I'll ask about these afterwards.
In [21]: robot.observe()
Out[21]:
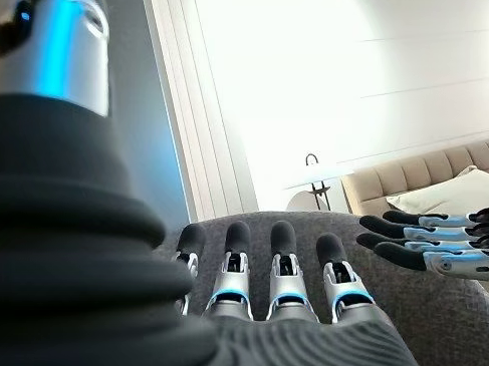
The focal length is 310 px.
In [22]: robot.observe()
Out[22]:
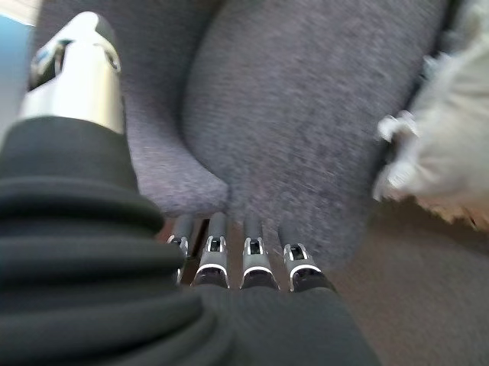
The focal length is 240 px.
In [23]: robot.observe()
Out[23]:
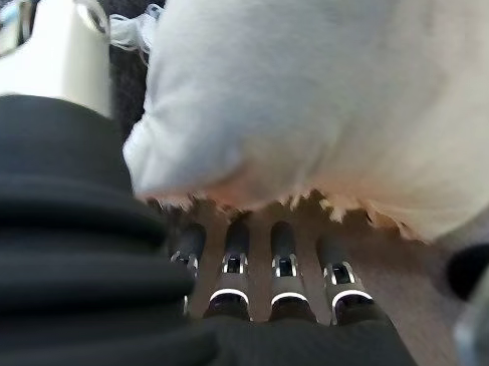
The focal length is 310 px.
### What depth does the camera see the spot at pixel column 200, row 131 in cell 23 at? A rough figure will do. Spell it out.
one hundred thirty-six millimetres

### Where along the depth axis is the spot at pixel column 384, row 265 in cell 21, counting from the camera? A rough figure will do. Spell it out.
five hundred ninety-eight millimetres

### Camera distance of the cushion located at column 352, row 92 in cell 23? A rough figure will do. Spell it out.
one hundred fifty-one millimetres

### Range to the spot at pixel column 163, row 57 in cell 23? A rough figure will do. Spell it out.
one hundred thirty-three millimetres

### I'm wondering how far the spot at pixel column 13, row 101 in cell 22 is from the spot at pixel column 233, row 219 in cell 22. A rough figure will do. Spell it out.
six hundred eighty-eight millimetres

